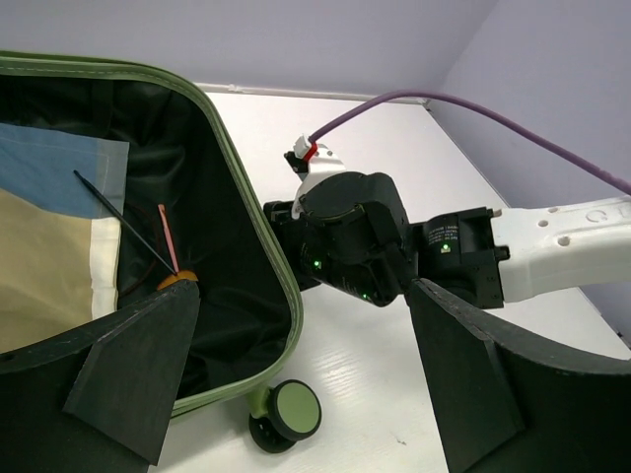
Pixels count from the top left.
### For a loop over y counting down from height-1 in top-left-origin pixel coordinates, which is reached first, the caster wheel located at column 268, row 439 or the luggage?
The caster wheel

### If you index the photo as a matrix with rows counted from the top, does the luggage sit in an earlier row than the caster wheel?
Yes

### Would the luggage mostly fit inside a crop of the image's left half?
Yes

